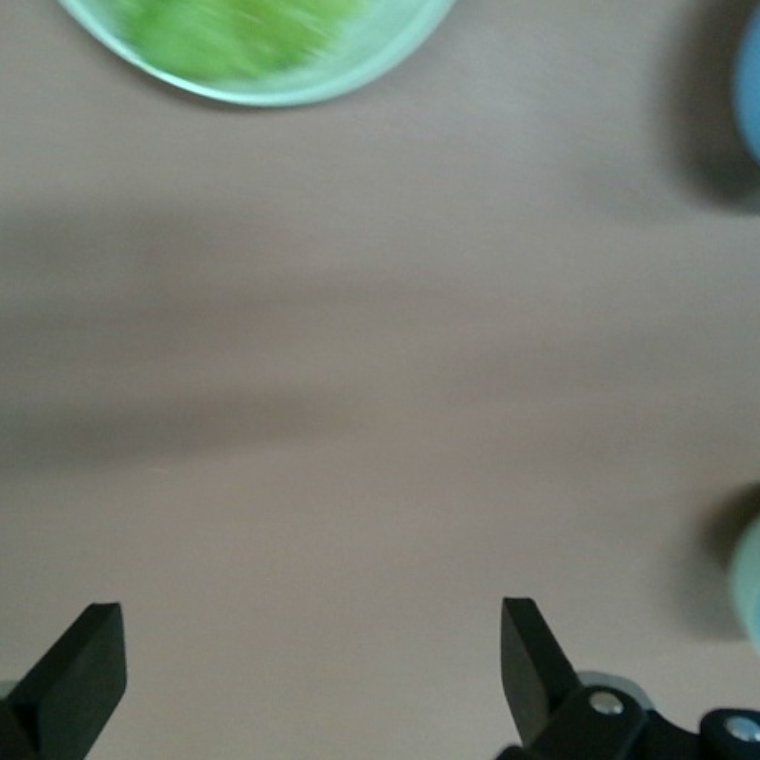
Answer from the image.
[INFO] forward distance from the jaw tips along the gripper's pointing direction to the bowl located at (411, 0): 0.14 meters
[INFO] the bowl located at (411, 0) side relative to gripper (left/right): right
